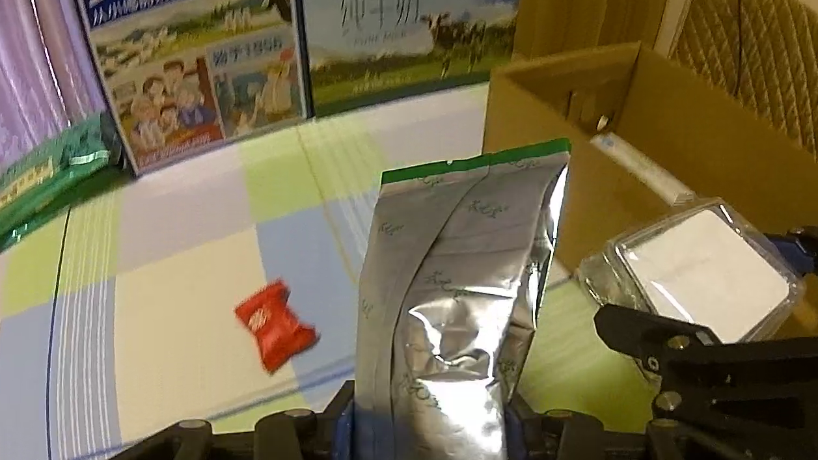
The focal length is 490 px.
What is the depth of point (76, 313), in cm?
35.1
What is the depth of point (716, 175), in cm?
44.0
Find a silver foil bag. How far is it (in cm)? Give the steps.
Location: (461, 235)
Opposite edges: (359, 315), (530, 341)
Span in pixels = sqrt((530 - 359)**2 + (341 - 315)**2) = 173 px
Actual span ~ 4.7 cm
Depth = focal length * actual span / span in pixels = 490 * 4.7 / 173 = 13.3 cm
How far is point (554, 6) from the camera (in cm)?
72.9
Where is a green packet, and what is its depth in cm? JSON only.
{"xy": [71, 168], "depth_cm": 40.8}
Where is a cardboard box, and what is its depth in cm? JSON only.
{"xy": [407, 12], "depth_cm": 48.4}
